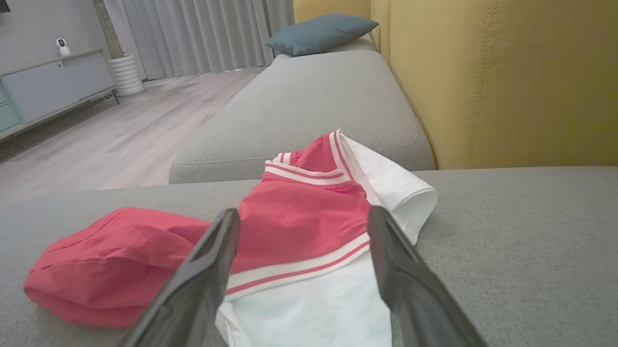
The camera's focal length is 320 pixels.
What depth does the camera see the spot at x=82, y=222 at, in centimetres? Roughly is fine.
41
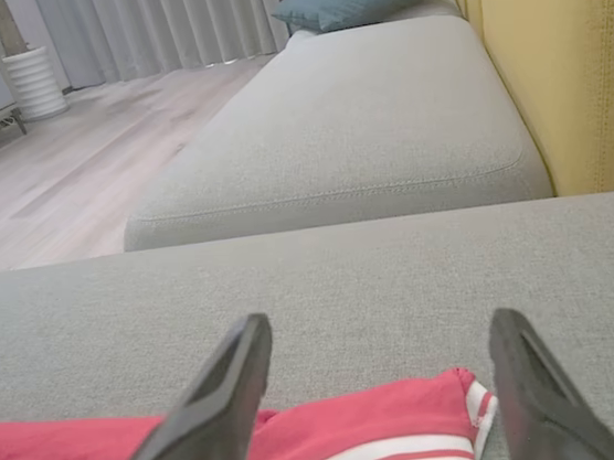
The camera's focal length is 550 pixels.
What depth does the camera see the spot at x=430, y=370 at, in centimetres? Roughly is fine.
28
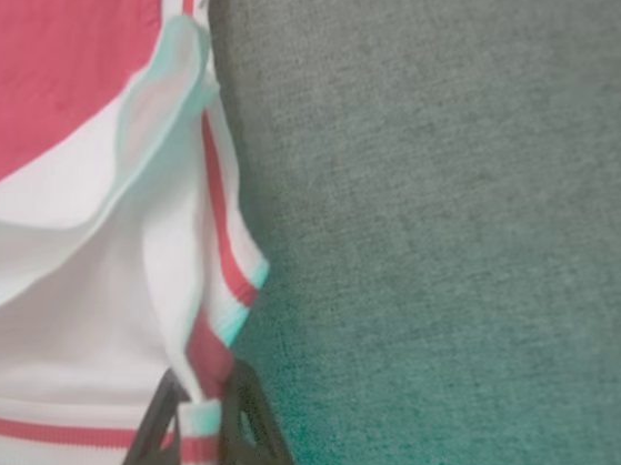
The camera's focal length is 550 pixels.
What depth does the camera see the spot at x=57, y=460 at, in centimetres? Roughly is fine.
11
